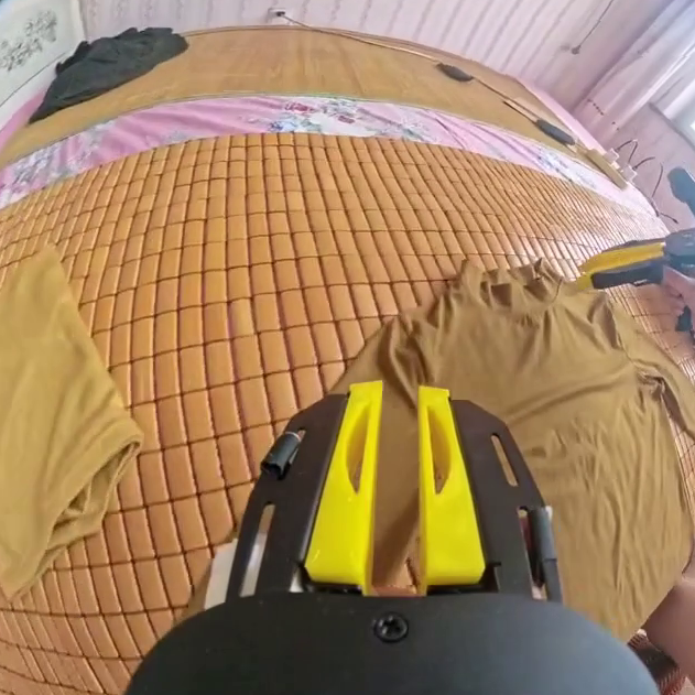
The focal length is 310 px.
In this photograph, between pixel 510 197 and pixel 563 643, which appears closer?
pixel 563 643

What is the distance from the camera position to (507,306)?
36.8 cm

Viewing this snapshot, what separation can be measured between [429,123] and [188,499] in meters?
0.774

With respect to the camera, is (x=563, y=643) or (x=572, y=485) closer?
(x=563, y=643)

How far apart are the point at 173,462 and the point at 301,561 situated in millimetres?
231

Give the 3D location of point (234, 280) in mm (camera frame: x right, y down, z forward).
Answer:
(-121, -72, 320)

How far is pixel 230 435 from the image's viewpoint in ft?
0.829

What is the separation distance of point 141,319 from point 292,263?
170 mm

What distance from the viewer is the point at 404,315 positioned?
332 mm

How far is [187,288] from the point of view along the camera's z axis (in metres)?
0.308

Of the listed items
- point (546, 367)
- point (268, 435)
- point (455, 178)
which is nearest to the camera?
point (268, 435)

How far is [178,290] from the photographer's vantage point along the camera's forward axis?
12.07 inches

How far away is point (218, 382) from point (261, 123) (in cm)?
47.6

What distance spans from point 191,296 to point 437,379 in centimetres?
26.6

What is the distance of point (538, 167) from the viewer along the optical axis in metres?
0.616

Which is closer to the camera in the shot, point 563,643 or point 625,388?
point 563,643

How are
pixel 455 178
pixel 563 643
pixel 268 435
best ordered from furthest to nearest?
1. pixel 455 178
2. pixel 268 435
3. pixel 563 643

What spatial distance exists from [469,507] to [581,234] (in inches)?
27.69

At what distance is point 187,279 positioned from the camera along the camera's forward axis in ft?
1.027

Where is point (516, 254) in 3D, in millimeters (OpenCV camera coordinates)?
(253, -150, 423)

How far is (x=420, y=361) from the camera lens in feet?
1.004

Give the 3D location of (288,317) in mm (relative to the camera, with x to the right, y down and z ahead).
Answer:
(-59, -30, 308)

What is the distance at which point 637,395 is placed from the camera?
0.347m
